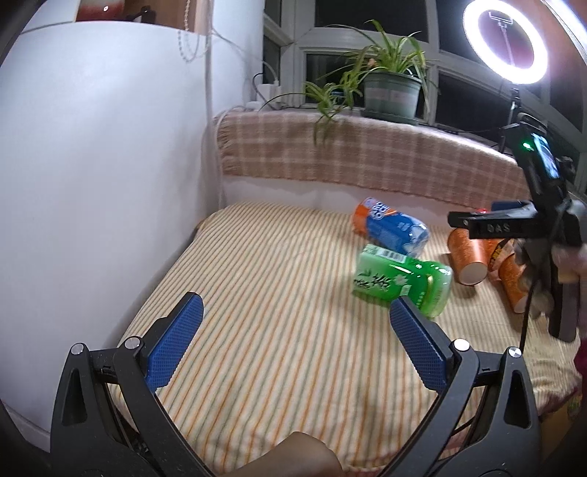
Input: Please determine how far apart the spot at pixel (257, 338) and the spot at pixel (241, 317) are. Answer in meters. Round it. Just the number.
Output: 0.04
Input: The spot at pixel (209, 276) or the spot at pixel (189, 170): which one is farther away from the camera?
Output: spot at pixel (189, 170)
Input: Distance of the spot at pixel (417, 302) from the lens, in meters? Round it. Just the number.
Output: 0.22
Input: Which is the more faraway one, the spot at pixel (416, 121) or the spot at pixel (241, 317)?
Output: spot at pixel (416, 121)
Input: What's the z-distance of the spot at pixel (163, 226) from the camera, in meters? Round it. Just the number.
Output: 0.36
Input: how far the spot at pixel (189, 170) from the spot at pixel (416, 121)
Answer in meters. Round it. Just the number.
Output: 0.51
Input: How far from the spot at pixel (417, 302) is the spot at pixel (163, 226), in meters? Round it. Just the number.
Output: 0.41
Input: What's the depth to the spot at pixel (257, 338), in meters? Round it. Just the number.
Output: 0.22
